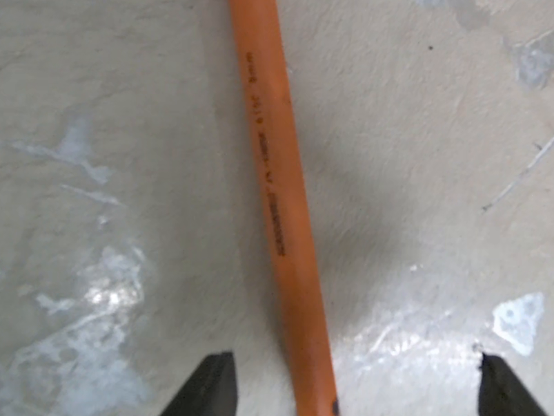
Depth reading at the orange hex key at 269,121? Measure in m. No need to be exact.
around 0.10 meters
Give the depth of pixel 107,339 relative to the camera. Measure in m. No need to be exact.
around 0.12 meters
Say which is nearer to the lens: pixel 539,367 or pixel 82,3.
pixel 82,3
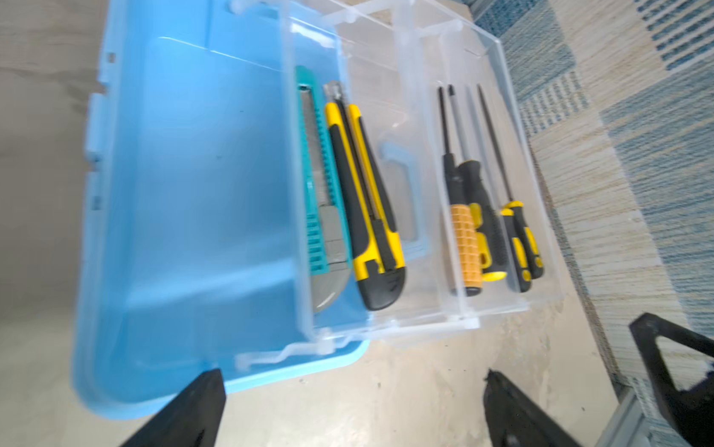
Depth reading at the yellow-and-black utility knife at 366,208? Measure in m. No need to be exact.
around 0.20 meters
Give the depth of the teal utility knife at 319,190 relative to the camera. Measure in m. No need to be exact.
around 0.19 meters
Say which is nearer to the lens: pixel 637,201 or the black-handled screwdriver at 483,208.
the black-handled screwdriver at 483,208
